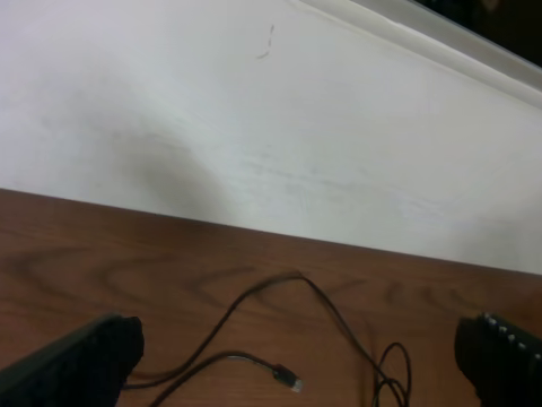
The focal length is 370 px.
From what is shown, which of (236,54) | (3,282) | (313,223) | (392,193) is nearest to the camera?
(236,54)

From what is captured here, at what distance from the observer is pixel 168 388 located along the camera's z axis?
1.395ft

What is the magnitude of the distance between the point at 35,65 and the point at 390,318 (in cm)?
57.6

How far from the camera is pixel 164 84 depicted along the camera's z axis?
1.226 ft

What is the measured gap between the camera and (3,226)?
0.46 m

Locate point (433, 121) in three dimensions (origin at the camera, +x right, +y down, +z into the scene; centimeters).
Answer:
(19.6, -9.9, 42.7)

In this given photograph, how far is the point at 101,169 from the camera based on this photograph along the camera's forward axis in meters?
0.47

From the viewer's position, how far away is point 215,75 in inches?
14.45

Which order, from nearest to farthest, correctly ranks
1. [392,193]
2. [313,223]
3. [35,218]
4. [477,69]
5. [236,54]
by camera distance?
[236,54] → [477,69] → [35,218] → [392,193] → [313,223]

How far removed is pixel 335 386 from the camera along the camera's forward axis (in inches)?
19.58

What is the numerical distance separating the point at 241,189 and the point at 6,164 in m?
0.28

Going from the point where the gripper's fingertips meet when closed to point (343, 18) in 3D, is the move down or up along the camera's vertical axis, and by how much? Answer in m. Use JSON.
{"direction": "up", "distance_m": 0.201}

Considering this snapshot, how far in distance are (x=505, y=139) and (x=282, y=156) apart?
0.29 m

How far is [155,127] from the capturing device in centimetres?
41.8

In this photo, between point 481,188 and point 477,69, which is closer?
point 477,69

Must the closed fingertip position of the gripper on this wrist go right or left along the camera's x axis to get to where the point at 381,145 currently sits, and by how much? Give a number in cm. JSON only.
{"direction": "right", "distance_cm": 13.3}

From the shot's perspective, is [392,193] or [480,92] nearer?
[480,92]

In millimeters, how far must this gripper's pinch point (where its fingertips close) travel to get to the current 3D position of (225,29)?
305

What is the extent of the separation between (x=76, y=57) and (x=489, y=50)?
425 millimetres

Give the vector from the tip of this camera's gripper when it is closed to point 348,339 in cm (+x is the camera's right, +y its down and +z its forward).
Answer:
(11.0, 17.2, 45.0)

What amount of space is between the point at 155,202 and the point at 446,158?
407 mm

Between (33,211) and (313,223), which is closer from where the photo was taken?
(33,211)

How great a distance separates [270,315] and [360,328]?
152 millimetres

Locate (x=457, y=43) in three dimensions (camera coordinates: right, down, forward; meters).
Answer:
(0.195, -0.167, 0.366)

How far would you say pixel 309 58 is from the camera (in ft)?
1.17

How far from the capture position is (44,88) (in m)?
0.37

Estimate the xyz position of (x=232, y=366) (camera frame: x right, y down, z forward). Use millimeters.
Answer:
(-48, 204, 464)
